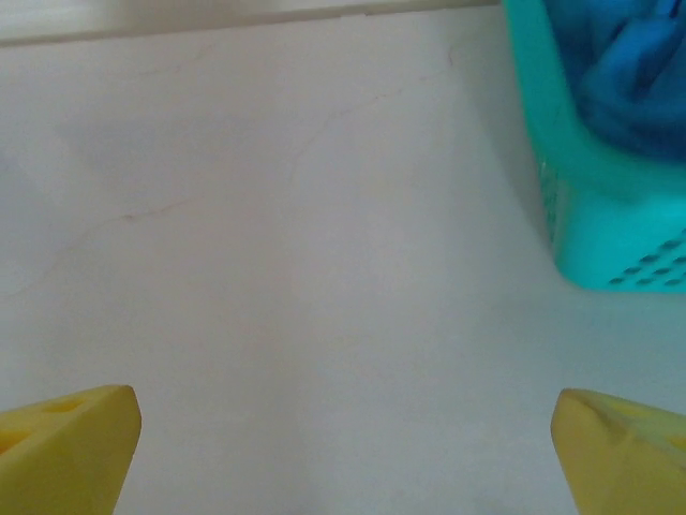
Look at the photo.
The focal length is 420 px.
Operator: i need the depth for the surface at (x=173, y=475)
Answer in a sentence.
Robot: The surface at (x=173, y=475) sits 179 millimeters from the camera.
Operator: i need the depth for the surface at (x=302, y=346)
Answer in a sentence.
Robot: The surface at (x=302, y=346) sits 205 millimeters from the camera.
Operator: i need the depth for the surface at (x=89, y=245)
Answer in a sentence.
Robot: The surface at (x=89, y=245) sits 263 millimeters from the camera.
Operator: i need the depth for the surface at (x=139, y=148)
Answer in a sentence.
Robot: The surface at (x=139, y=148) sits 311 millimeters from the camera.
